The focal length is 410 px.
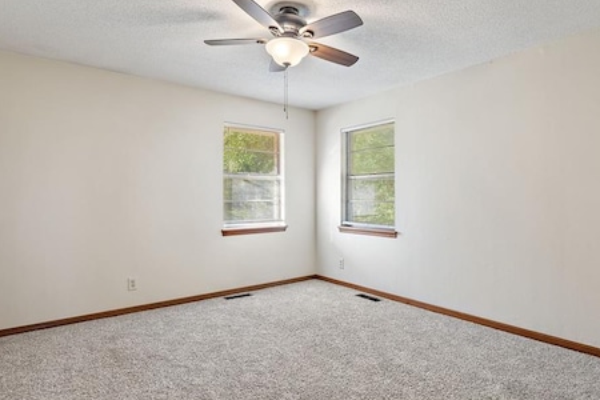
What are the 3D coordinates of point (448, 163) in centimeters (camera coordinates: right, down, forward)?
(146, -36, 394)

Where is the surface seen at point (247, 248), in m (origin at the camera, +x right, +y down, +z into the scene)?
(-0.63, 0.59, 4.96)

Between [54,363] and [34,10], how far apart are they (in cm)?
236

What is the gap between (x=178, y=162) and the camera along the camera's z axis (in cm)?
443

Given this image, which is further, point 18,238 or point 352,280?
point 352,280

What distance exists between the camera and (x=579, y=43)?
9.81 feet

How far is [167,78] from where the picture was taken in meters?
4.20

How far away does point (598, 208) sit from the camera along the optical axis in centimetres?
289

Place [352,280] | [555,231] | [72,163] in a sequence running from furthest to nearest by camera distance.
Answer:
[352,280]
[72,163]
[555,231]

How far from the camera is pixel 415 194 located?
14.0 feet

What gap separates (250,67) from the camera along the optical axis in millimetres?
3806

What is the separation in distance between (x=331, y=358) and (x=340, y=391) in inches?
19.8

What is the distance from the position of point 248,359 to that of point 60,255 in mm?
2075

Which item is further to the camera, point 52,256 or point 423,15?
point 52,256

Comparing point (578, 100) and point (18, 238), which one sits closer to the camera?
point (578, 100)

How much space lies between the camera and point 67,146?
148 inches

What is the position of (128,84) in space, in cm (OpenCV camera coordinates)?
(-169, -114, 410)

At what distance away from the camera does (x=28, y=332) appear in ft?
11.5

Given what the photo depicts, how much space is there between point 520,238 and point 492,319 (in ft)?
2.58

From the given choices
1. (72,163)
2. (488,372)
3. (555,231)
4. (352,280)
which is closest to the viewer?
(488,372)

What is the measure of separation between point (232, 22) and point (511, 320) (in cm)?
326

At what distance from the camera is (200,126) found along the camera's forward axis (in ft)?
15.1

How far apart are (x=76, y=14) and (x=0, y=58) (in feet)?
4.01
